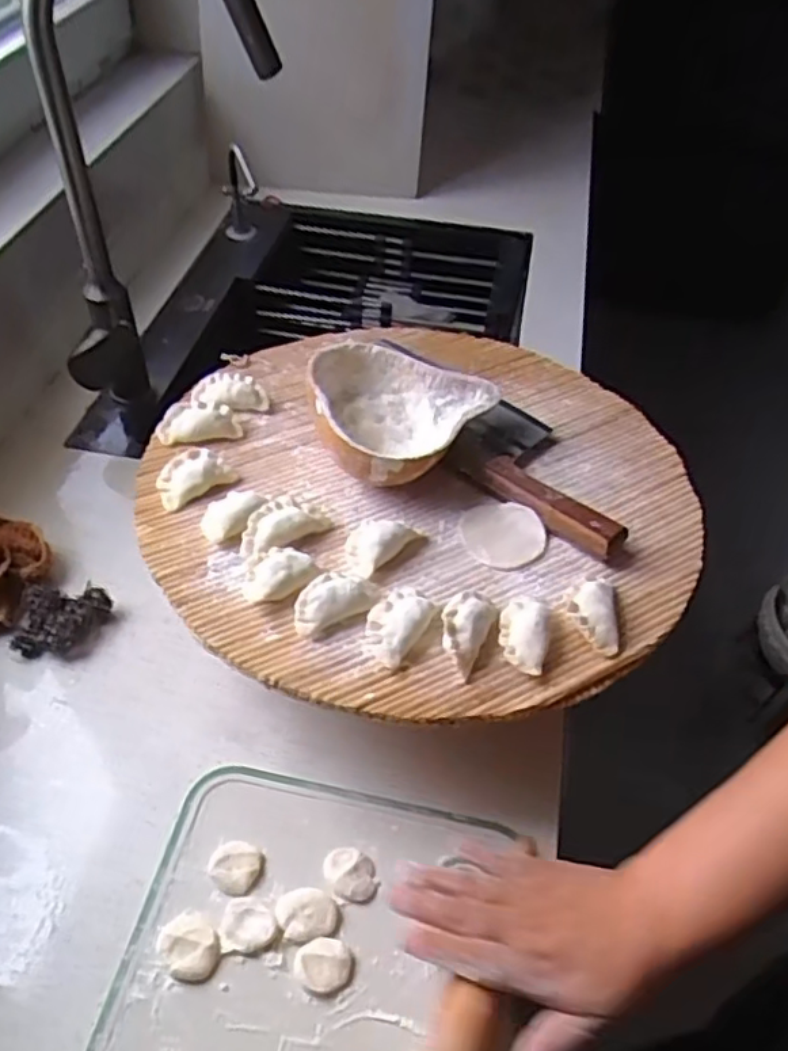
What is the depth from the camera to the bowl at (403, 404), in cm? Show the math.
Edge pixels: (313, 401), (500, 401)
Physical size across the line of sight: about 14.2 cm
Size in the image = 500 - 313 = 187 px
Focal length: about 760 px
Distance from the camera = focal length * physical size / size in the image = 760 * 14.2 / 187 = 57.7 cm
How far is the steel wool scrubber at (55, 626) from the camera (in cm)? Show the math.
Edge pixels: (17, 620), (111, 620)
Physical size across the line of sight: about 7.7 cm
Size in the image = 111 - 17 = 94 px
Distance from the camera = focal length * physical size / size in the image = 760 * 7.7 / 94 = 62.3 cm
